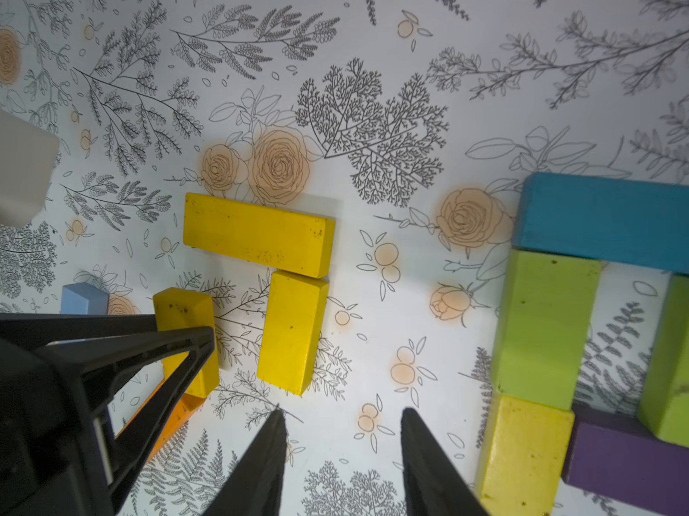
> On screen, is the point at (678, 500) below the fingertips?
Yes.
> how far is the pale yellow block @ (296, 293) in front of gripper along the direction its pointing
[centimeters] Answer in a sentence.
The remaining forward travel before the fingers are even with the pale yellow block @ (296, 293) is 6.9cm.
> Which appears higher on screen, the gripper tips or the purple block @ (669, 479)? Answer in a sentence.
The gripper tips are higher in the photo.
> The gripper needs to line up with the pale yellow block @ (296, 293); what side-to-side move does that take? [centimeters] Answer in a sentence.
Compared with the fingertips, the pale yellow block @ (296, 293) sits off to the side by 2.4cm left.
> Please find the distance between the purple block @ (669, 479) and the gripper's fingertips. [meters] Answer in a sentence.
The separation between the fingertips and the purple block @ (669, 479) measures 0.133m.
